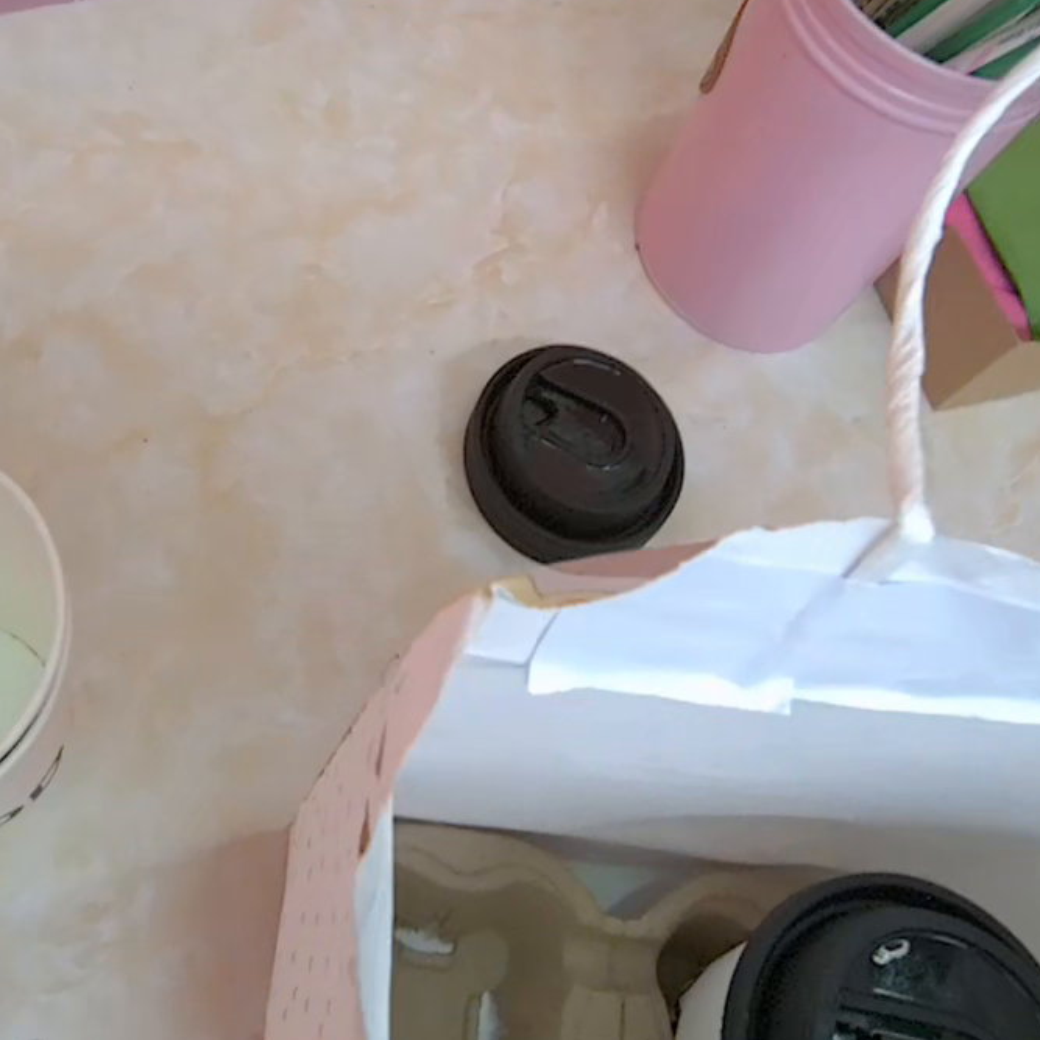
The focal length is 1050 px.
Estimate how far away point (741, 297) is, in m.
0.447
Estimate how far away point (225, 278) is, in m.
0.448
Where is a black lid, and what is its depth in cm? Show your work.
Pixel: (573, 443)
Edge pixels: (464, 469), (678, 431)
Size in pixels = √((678 − 464)² + (469 − 431)²) = 217 px
Real size ≈ 8.8 cm
Depth = focal length × real size / size in pixels = 1050 × 8.8 / 217 = 42.6 cm
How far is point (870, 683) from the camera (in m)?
0.179
